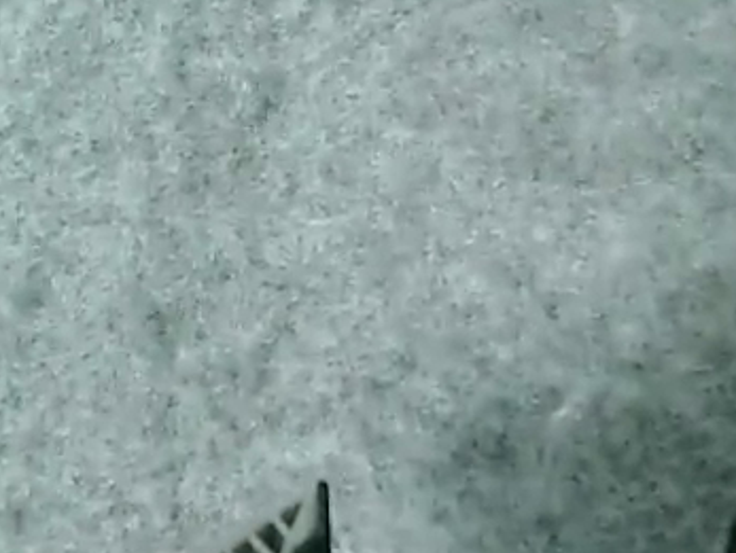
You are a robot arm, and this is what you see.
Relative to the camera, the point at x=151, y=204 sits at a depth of 190 mm.
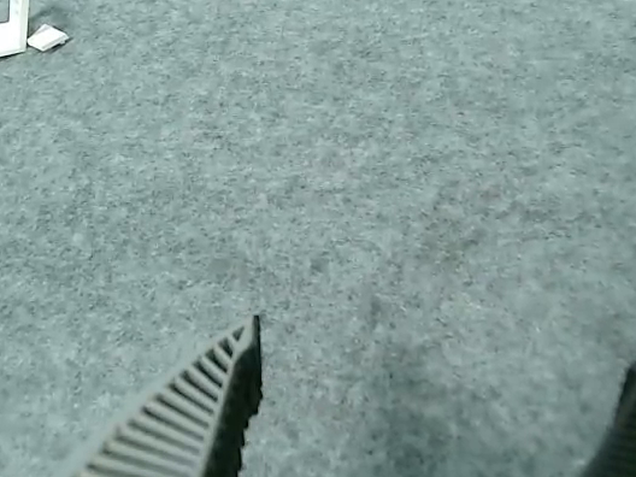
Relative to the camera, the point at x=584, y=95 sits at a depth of 245 mm.
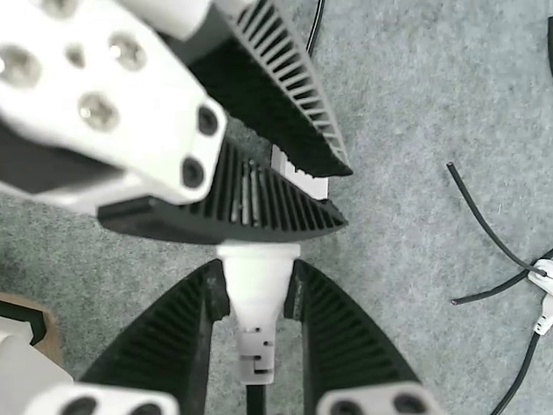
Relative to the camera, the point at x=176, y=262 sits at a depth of 230 mm.
